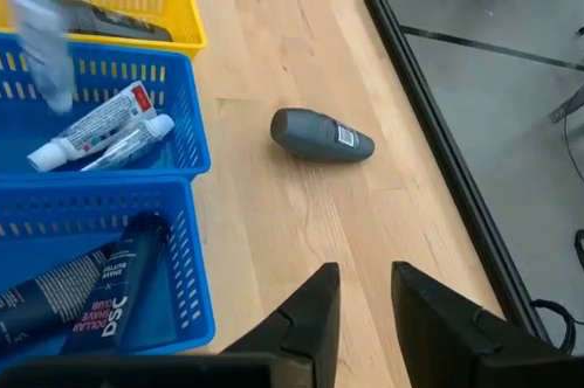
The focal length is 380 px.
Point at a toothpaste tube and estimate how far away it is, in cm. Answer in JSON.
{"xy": [87, 138], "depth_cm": 27.7}
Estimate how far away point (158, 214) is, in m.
0.275
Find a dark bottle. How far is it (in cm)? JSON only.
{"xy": [97, 331], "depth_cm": 21.1}
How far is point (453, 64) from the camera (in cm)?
232.3
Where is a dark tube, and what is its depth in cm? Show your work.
Location: (35, 309)
Endpoints: (22, 283), (46, 335)
Apparent size = sqrt((46 - 22)^2 + (335 - 283)^2) = 57 px
Physical size: about 3.4 cm
Distance = focal length * physical size / apparent size = 380 * 3.4 / 57 = 22.7 cm
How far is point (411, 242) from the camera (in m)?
0.391
